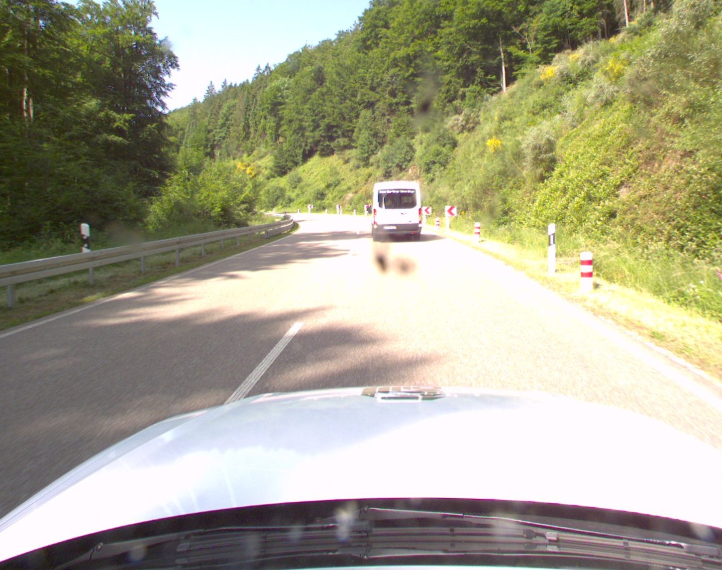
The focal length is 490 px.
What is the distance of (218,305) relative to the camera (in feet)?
26.4

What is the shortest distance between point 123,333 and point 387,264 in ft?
23.3

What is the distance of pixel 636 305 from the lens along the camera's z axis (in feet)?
22.3

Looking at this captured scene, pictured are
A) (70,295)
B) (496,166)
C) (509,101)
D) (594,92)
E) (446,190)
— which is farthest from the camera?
(509,101)

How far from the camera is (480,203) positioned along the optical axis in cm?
3034

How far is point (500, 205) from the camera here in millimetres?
23808

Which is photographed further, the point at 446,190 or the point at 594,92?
the point at 446,190

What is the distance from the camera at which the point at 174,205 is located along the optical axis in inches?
1129

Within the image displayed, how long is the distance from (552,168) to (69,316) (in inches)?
802

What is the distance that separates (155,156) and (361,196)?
27.3m

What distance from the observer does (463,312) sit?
6907 millimetres

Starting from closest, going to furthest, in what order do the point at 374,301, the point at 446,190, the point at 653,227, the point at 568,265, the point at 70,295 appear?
1. the point at 374,301
2. the point at 70,295
3. the point at 653,227
4. the point at 568,265
5. the point at 446,190

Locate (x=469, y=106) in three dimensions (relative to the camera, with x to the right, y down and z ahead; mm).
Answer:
(14425, -23242, 60724)

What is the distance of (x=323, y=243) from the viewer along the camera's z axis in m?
20.4

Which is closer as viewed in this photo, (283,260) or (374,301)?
(374,301)

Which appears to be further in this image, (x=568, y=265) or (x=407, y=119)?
(x=407, y=119)

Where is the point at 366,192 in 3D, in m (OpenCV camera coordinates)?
(0.93, -13.49, 70.73)

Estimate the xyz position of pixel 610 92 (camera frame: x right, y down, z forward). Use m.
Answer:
(12.95, -9.75, 23.19)

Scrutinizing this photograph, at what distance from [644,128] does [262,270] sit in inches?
508

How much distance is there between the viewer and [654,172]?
11.9 m

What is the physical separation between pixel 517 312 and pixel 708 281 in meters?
3.58

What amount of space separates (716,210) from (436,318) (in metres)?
6.55

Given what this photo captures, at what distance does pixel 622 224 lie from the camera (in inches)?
507
